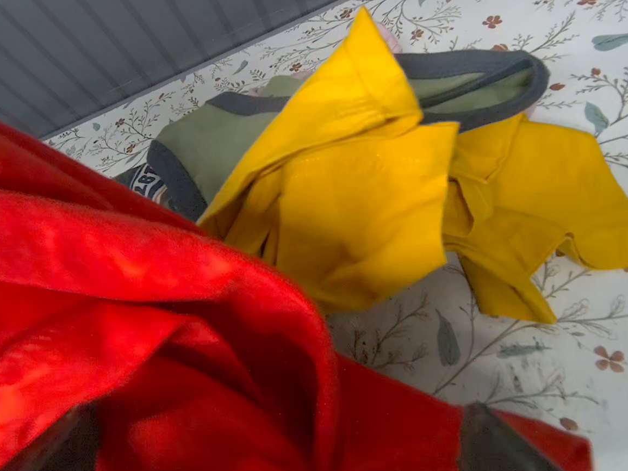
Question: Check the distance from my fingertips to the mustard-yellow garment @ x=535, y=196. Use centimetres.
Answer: 24.3 cm.

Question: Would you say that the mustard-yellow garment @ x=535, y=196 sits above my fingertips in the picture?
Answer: Yes.

